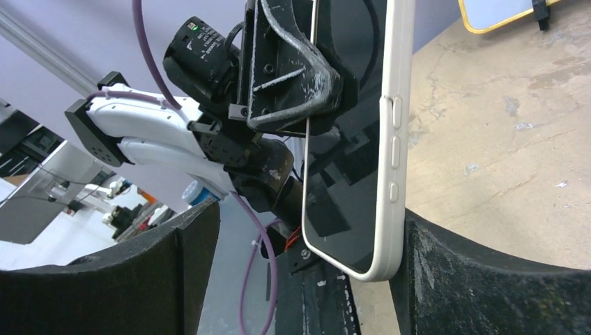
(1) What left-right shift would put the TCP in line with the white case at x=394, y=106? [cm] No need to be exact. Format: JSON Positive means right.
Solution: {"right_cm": 3}
